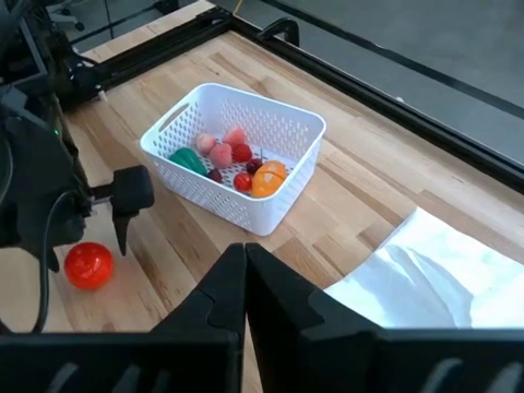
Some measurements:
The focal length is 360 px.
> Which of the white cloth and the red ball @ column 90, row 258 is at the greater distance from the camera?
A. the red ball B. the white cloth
A
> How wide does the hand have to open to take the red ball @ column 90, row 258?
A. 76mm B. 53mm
B
